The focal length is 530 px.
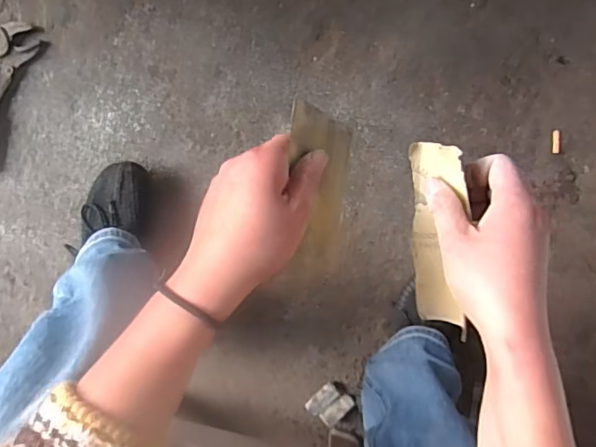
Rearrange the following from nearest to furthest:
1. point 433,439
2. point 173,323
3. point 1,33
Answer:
1. point 173,323
2. point 433,439
3. point 1,33

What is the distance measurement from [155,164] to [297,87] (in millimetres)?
238

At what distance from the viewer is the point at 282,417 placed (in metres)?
0.868

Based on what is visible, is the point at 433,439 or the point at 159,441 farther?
the point at 433,439

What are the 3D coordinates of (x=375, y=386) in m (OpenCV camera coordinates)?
(0.108, 0.222, 0.763)

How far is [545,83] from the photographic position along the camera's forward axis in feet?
2.581

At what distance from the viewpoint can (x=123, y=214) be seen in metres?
0.729

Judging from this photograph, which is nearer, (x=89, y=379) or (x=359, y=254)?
(x=89, y=379)

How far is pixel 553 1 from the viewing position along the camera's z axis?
0.761 meters

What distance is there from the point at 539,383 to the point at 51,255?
701 millimetres

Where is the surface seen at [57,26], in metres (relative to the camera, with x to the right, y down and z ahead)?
(-0.344, -0.283, 0.730)

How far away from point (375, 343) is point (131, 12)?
0.622m

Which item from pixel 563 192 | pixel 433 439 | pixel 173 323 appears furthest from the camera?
pixel 563 192

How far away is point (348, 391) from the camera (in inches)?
33.93

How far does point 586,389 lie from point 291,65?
70.9 centimetres

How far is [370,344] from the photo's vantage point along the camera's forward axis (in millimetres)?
859

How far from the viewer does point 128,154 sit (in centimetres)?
77.2

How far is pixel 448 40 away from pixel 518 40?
109 millimetres

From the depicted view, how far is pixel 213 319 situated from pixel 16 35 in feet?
2.057

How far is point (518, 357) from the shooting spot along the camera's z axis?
12.31 inches

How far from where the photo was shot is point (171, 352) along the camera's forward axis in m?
0.302

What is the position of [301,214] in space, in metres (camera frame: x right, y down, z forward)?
(0.002, -0.008, 0.335)

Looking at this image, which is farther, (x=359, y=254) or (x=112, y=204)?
(x=359, y=254)
